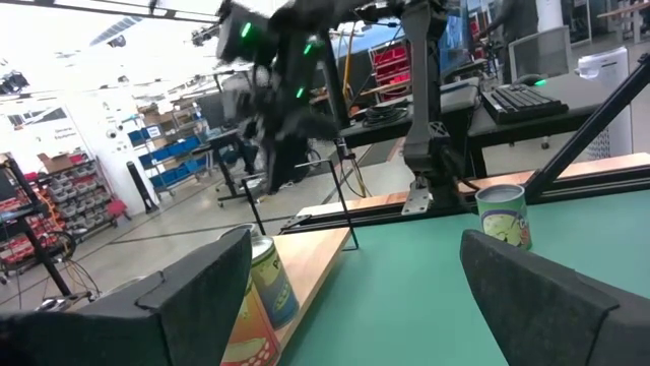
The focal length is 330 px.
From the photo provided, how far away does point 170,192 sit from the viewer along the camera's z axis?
17.935 feet

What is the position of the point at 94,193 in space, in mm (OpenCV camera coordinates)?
(-3481, 115, 4870)

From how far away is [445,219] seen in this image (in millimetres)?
600

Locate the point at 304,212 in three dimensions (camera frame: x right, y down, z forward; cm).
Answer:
(-6.2, 7.0, 85.8)

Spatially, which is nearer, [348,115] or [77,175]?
[348,115]

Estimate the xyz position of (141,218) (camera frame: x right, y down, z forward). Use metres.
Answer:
(-2.910, 0.501, 5.110)

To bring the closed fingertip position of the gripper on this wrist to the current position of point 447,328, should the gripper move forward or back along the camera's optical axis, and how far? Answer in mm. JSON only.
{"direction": "forward", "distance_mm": 260}

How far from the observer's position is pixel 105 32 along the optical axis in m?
4.323

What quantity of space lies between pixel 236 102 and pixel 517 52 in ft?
10.893

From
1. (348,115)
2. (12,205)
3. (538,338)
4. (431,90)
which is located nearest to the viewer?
(538,338)

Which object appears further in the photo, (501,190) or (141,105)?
(141,105)

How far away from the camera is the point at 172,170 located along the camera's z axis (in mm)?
5381

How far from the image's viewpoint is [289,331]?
1.295 ft

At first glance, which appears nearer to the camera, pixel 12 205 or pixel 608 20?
pixel 12 205

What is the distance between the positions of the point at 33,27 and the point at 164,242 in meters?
2.889

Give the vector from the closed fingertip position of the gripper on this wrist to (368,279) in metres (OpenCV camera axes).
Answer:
(0.052, 0.125, 0.399)

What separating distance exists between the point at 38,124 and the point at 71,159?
0.572 meters

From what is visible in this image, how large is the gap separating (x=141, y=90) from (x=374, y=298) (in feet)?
18.583

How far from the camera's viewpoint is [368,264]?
54.5cm

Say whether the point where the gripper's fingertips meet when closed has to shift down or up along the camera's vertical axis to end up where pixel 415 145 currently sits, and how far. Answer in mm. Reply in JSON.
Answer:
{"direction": "up", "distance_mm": 90}

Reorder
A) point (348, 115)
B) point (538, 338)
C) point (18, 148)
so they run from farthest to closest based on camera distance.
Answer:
1. point (18, 148)
2. point (348, 115)
3. point (538, 338)

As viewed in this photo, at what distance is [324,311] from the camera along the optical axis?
1.533 feet

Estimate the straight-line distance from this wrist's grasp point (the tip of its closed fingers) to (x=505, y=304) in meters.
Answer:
0.045

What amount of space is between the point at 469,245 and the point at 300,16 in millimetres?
392

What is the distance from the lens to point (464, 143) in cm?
92.0

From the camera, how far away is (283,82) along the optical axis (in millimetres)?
413

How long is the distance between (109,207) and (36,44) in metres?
2.317
